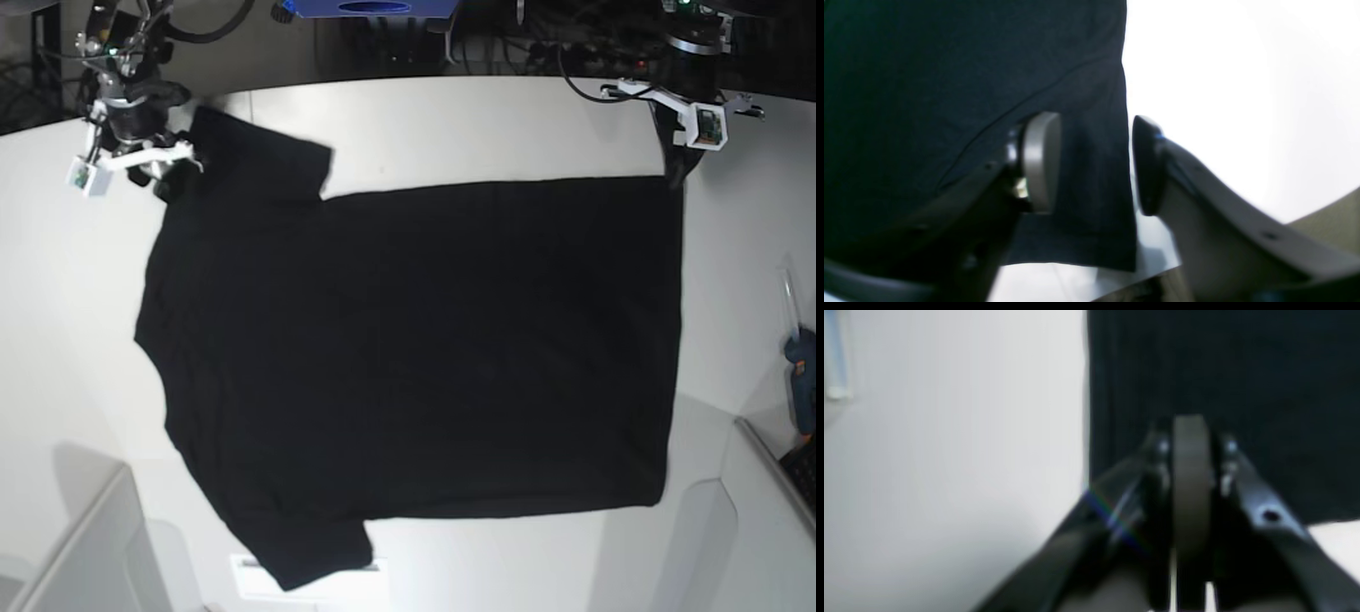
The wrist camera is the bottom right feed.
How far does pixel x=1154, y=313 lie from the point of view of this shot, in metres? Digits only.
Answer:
0.263
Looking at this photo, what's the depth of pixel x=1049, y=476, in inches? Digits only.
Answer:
9.6
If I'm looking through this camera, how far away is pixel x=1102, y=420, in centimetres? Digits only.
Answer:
24.5
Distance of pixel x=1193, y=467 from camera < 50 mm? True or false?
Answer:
false
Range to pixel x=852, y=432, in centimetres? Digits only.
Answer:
30.0
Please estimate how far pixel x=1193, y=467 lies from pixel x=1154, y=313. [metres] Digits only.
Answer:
0.187
